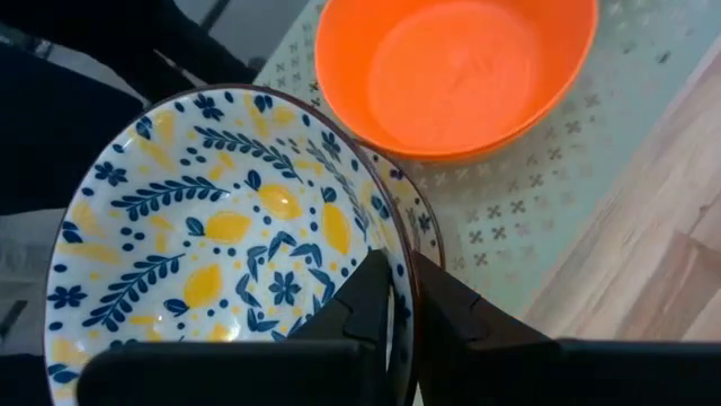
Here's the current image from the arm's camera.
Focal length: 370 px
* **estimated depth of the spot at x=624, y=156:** 11.4 in
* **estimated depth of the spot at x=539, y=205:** 12.0 in
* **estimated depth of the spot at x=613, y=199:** 11.3 in
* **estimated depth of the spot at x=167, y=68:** 42.2 in
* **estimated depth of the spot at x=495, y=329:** 2.4 in
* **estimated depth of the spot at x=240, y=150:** 5.0 in
